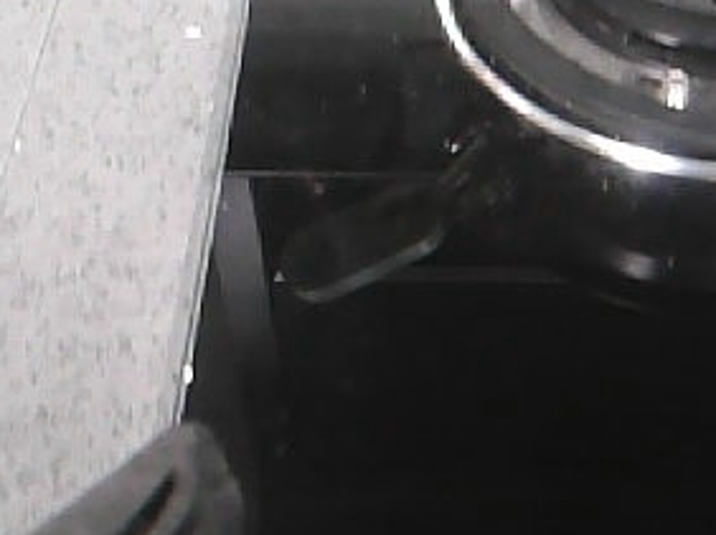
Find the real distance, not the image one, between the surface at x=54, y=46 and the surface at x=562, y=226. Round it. 17 centimeters
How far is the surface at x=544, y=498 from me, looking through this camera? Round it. 29 centimeters
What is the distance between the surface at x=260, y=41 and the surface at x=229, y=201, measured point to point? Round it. 7 centimeters
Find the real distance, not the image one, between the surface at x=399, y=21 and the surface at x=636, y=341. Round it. 14 centimeters
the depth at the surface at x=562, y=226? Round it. 35 centimeters
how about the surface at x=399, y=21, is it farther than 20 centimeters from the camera yes
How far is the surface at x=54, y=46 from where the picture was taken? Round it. 40 centimeters
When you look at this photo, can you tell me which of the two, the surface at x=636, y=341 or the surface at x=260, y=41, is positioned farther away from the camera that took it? the surface at x=260, y=41
